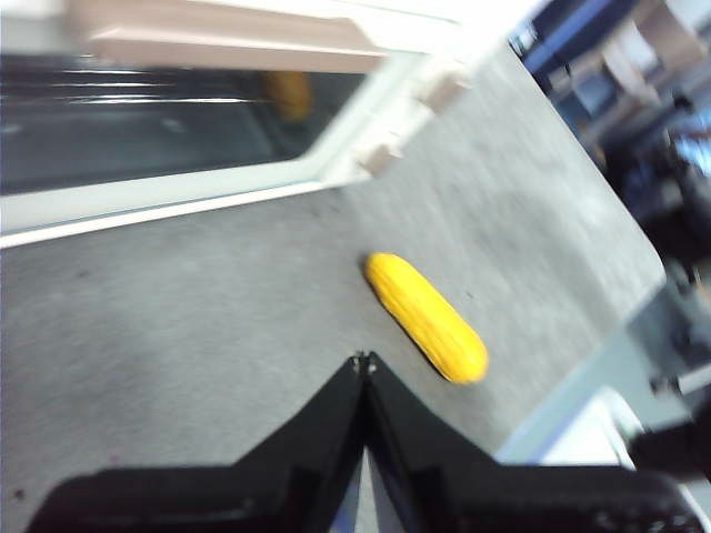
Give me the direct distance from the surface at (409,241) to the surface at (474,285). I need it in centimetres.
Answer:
9 cm
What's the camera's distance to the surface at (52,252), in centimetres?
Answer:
30 cm
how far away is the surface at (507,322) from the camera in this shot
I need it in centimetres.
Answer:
52 cm
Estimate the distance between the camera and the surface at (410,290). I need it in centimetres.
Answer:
42 cm
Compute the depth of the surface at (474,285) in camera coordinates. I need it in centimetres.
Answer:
52 cm
